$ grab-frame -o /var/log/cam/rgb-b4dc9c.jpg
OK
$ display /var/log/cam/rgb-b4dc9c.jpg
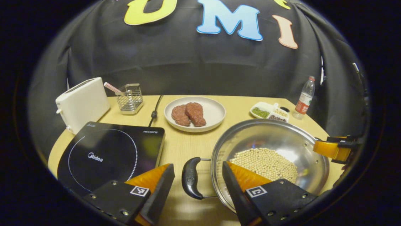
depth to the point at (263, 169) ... 19.6 centimetres.
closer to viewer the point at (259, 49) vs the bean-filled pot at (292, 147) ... The bean-filled pot at (292, 147).
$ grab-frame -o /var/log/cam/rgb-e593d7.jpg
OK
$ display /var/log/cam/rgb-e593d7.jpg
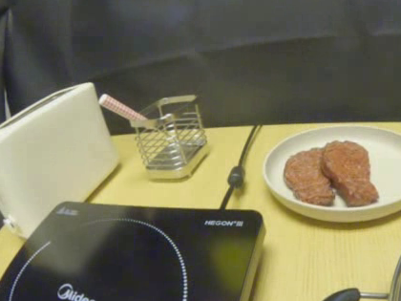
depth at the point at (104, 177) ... 52.7 centimetres.
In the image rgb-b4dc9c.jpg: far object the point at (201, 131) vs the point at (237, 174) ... The point at (201, 131).
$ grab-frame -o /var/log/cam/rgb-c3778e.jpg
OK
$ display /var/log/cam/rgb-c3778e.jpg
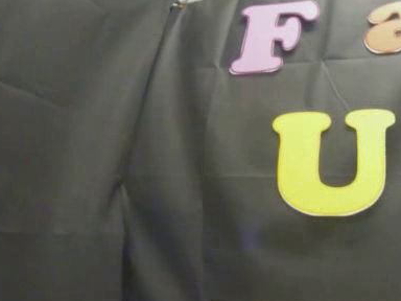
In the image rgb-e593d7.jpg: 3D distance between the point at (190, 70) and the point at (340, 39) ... 30.1 centimetres.
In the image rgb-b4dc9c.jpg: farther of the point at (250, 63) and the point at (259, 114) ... The point at (250, 63).
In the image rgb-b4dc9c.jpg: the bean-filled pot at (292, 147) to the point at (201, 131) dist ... 27.5 centimetres.
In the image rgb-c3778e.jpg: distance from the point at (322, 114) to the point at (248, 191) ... 33.7 centimetres.
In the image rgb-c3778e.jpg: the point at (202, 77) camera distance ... 118.4 centimetres.
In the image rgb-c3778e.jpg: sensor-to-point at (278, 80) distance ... 103.8 centimetres.
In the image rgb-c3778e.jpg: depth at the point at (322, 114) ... 92.1 centimetres.
